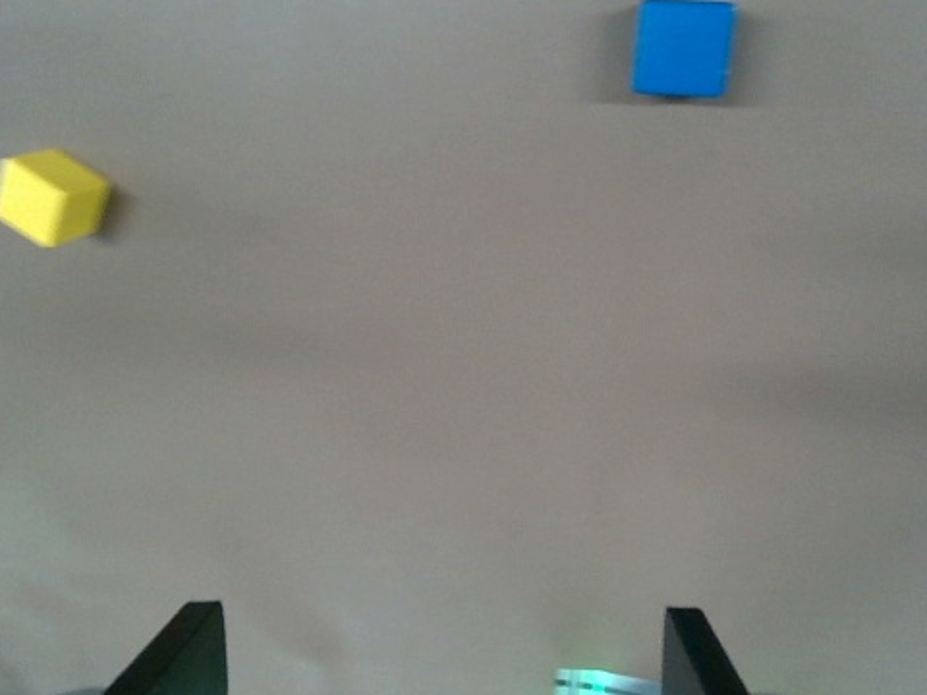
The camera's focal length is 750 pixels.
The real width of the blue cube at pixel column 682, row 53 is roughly 5 cm.
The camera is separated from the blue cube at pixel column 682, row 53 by 42 cm.
